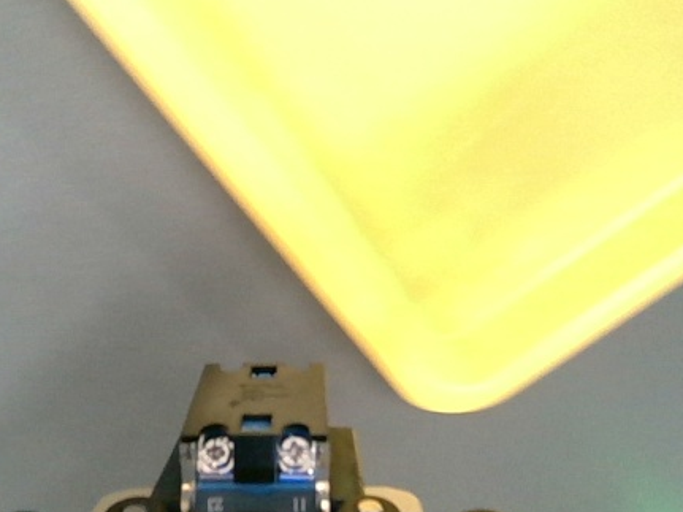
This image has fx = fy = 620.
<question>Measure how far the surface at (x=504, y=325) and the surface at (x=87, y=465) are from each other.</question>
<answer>8.4 in</answer>
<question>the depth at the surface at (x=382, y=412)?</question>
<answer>12.5 in</answer>
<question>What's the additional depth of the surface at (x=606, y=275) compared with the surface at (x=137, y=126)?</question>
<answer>2.3 in</answer>
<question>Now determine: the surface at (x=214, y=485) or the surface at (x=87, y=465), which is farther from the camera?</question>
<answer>The surface at (x=87, y=465)</answer>
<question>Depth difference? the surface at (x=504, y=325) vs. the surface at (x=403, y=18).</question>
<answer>2.5 in</answer>
